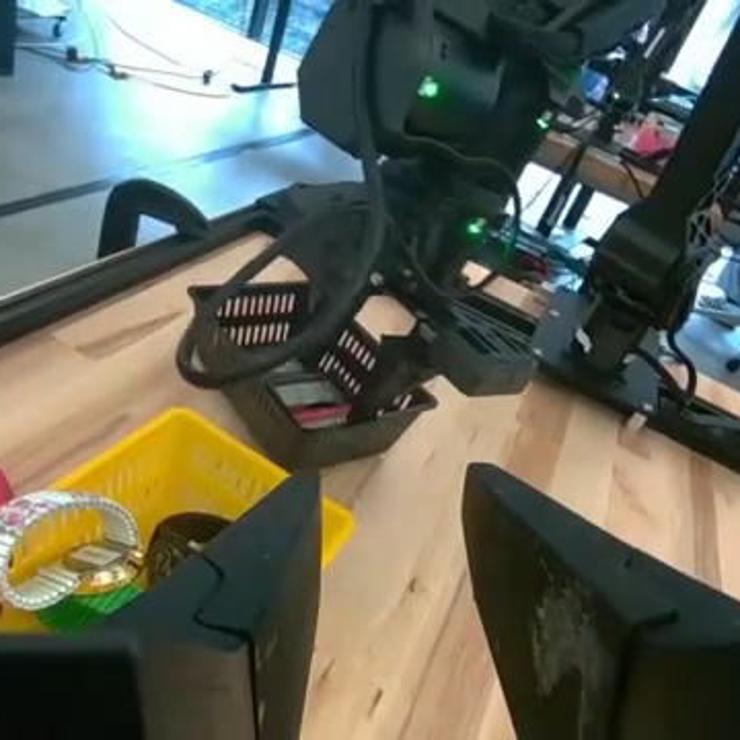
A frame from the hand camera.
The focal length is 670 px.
Operator: To measure how far the metal-banded wristwatch is from the gripper, holding the tape's zero end at the gripper, which way would the tape run as seen from the camera, left or right?
Robot: left
Operator: Swinging the camera right or left would put the metal-banded wristwatch farther from the centre of view. Which is it?
Robot: right
Operator: Moving the yellow tray at (177, 469) away from the photo's centre by pulling: which side is the puller on, right or left?
Robot: left
